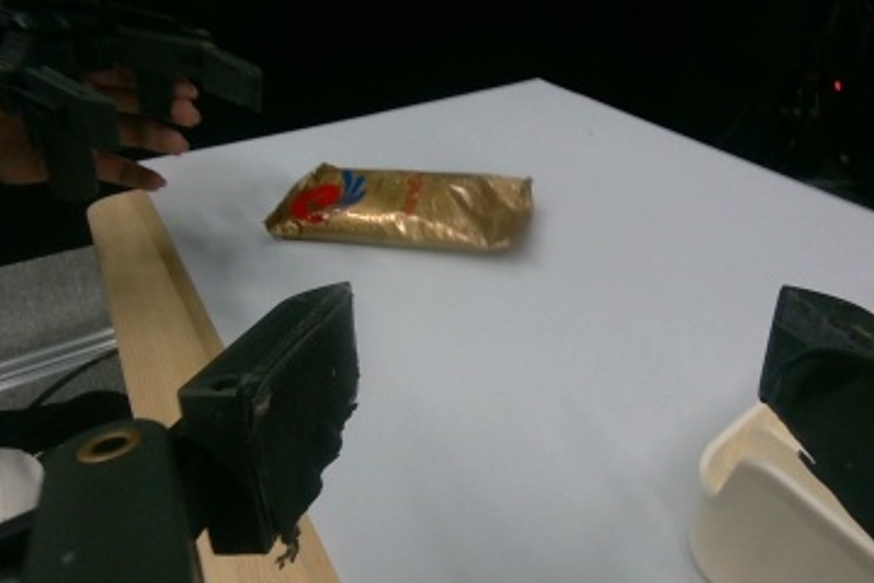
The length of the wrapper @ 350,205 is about 0.196 m.
